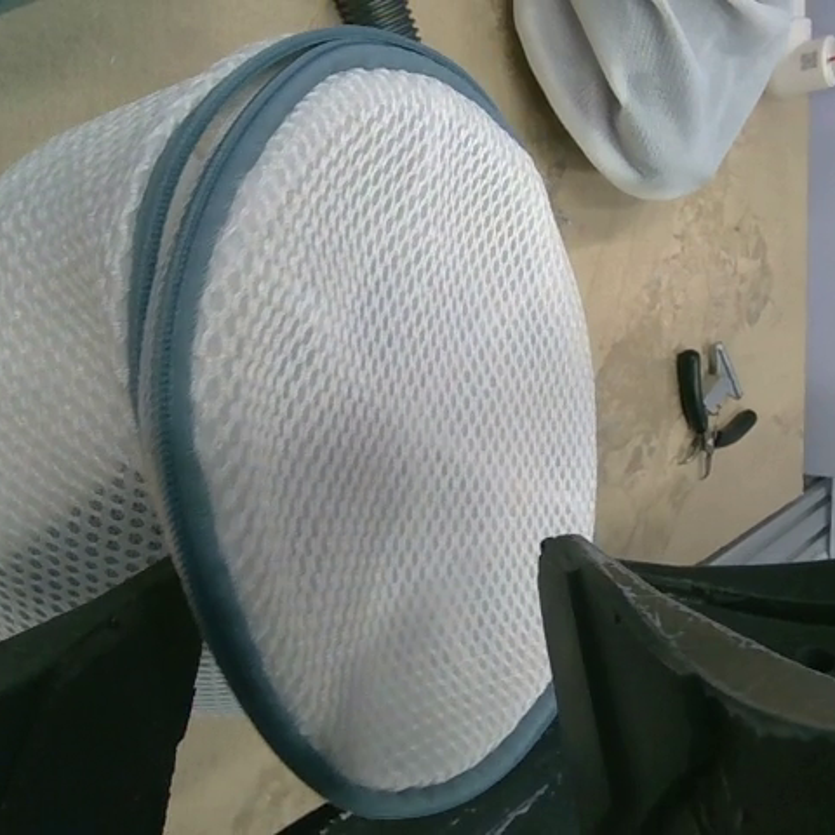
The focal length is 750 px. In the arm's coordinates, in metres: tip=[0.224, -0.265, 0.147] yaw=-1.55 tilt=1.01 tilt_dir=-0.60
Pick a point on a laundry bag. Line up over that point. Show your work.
Laundry bag: pixel (223, 352)
Where the gripper would land: (119, 476)
Offset right in the image: about -0.040 m (measured parallel to the ground, though from here the point appears right of the landing spot)
Offset up in the image: about 0.039 m
Image right, in the arm's axes = (cos(yaw), sin(yaw)) = (cos(-1.55), sin(-1.55)) = (0.021, -1.000)
Image up, in the arm's axes = (-sin(yaw), cos(yaw)) = (1.000, 0.021)
Move = offset right * image right + offset up * image up = -0.040 * (0.021, -1.000) + 0.039 * (1.000, 0.021) = (0.038, 0.041) m
Target = tip + move = (0.224, -0.265) + (0.038, 0.041) = (0.262, -0.224) m
Distance to move = sqrt(0.038^2 + 0.041^2) = 0.056 m
Lined up before the move (within 0.02 m)? 0.056 >= 0.02, so no
